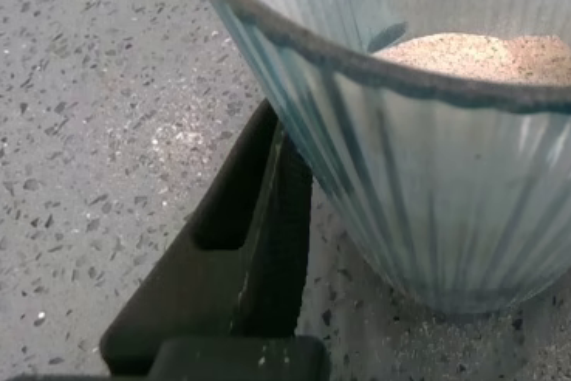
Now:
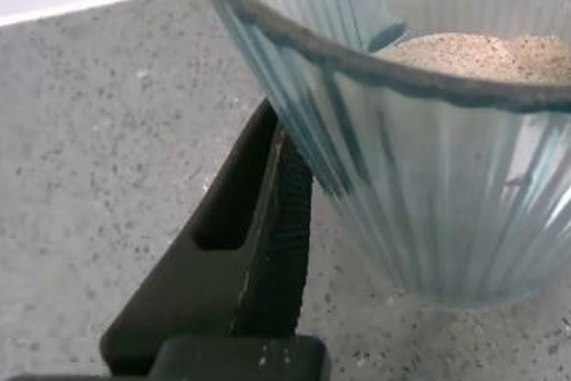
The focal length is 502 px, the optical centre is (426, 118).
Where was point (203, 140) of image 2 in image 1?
[161, 78]
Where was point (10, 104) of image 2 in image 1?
out of view
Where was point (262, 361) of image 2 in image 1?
on the gripper
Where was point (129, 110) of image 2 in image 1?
[60, 33]
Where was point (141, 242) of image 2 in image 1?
[43, 211]
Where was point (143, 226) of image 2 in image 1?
[50, 189]
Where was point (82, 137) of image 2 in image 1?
out of view
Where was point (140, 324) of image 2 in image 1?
on the gripper
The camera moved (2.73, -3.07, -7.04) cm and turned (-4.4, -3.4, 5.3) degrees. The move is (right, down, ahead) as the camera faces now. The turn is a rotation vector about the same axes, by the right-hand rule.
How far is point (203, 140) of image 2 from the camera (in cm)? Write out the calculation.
In image 1: (161, 78)
Lens distortion: small
Without the rotation = (161, 78) rotated by (4.4, 3.4, -5.3) degrees = (192, 64)
Parallax in y = 64 - 140 = -76 px
Pixels from centre = 64 - 118 = -54 px
Depth = (focal length * move down - pixels from centre * move ahead) / parallax = (502 * (-3.07) - (-54) * (-7.04)) / (-76) = (-1541.14 - 380.16) / (-76) = -1921.3 / (-76) = 25.3 cm
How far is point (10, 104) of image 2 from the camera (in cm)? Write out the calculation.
In image 1: out of view, so can't triangulate
Depth by eye: about 27.6 cm
